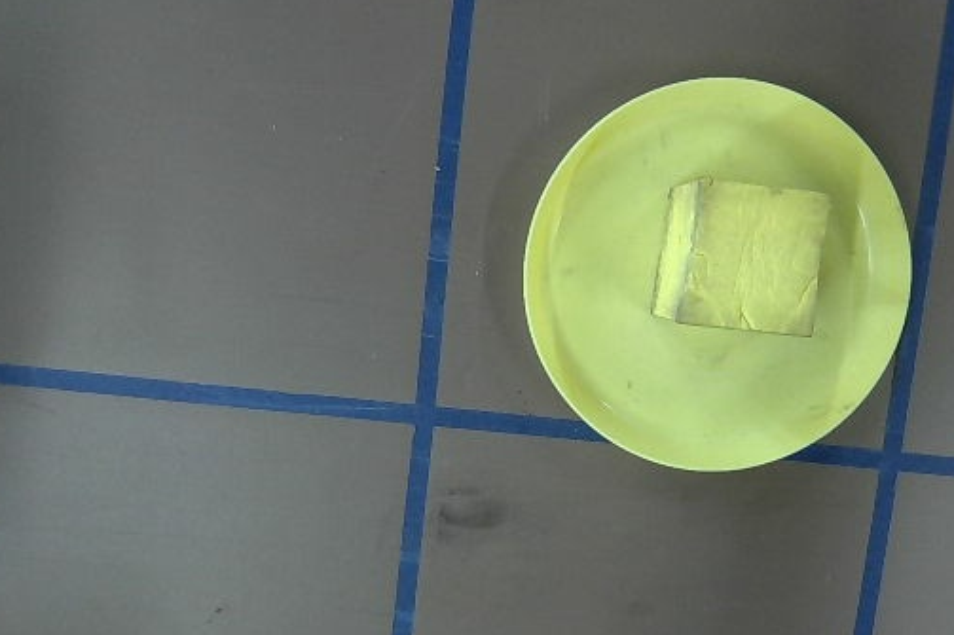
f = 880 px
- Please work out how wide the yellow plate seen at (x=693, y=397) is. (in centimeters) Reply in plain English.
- In reality, the yellow plate seen at (x=693, y=397) is 18.5 centimeters wide.
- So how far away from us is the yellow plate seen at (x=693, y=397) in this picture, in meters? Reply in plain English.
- The range from the camera to the yellow plate seen at (x=693, y=397) is 0.435 meters.
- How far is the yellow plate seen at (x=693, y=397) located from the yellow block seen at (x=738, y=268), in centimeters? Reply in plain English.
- The yellow plate seen at (x=693, y=397) and the yellow block seen at (x=738, y=268) are 8.7 centimeters apart.
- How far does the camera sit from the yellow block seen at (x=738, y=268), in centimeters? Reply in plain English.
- The depth of the yellow block seen at (x=738, y=268) is 36.9 centimeters.
